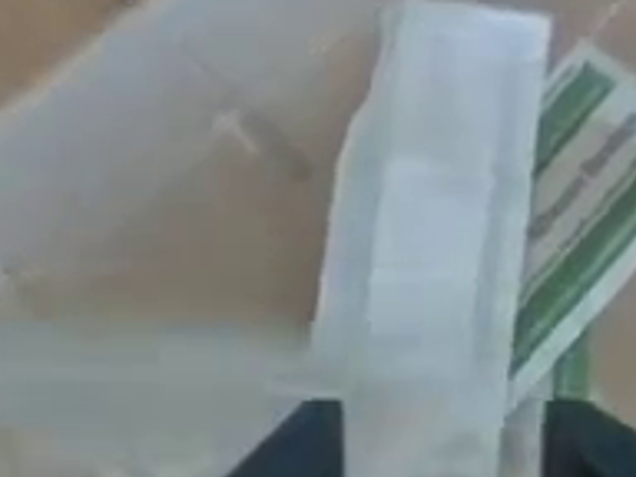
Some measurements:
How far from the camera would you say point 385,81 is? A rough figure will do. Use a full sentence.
Point 385,81 has a depth from the camera of 0.20 m.

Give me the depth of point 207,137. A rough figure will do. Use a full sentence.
The camera sees point 207,137 at a depth of 0.20 m.

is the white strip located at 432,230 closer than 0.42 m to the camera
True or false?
true

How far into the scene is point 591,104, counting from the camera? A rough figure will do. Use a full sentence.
From the lens, point 591,104 is about 0.19 m away.

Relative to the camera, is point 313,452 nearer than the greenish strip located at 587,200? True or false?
true

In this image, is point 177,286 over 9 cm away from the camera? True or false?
true

